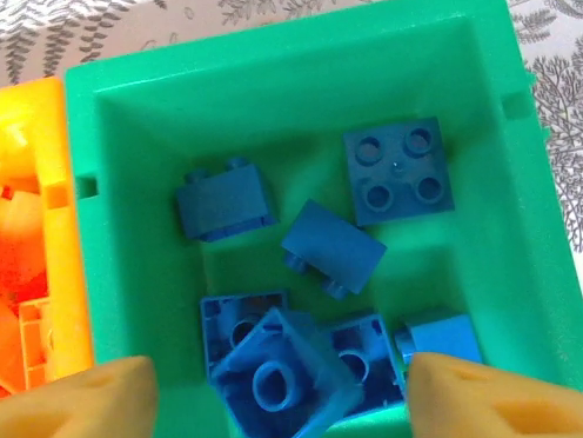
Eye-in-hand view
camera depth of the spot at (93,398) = 3 inches
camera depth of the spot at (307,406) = 6 inches
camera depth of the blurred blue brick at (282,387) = 6 inches
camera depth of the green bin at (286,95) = 6 inches
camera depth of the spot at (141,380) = 3 inches
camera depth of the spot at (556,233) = 4 inches
